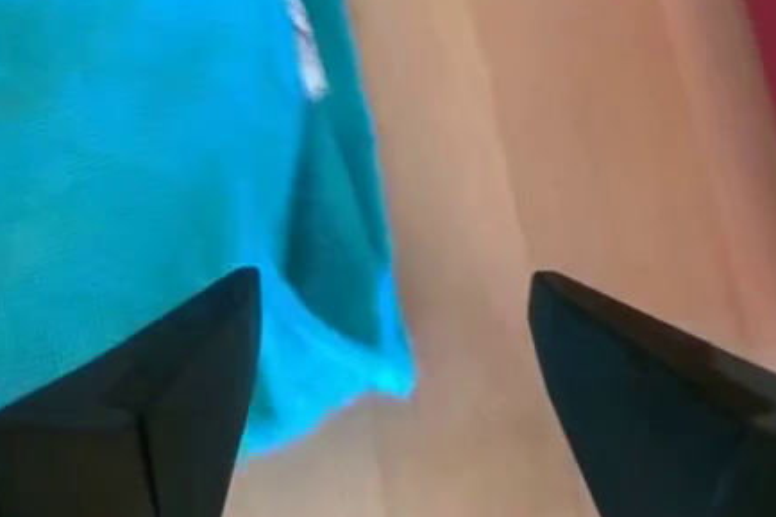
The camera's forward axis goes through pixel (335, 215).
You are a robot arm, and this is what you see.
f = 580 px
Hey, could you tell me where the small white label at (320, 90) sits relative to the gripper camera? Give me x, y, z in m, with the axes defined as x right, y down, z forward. (-0.003, -0.033, 0.155)
